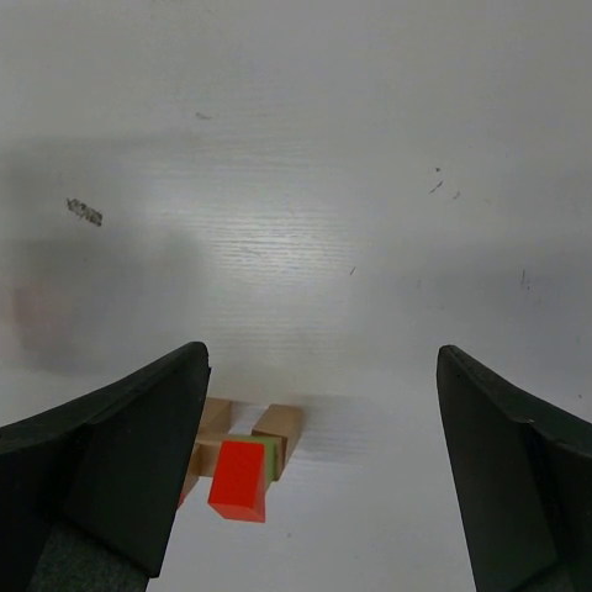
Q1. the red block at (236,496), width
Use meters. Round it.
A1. approximately 0.03 m

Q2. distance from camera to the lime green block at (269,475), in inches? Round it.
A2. approximately 11 in

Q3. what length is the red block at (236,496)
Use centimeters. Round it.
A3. approximately 4 cm

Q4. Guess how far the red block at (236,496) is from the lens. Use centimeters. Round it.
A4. approximately 25 cm

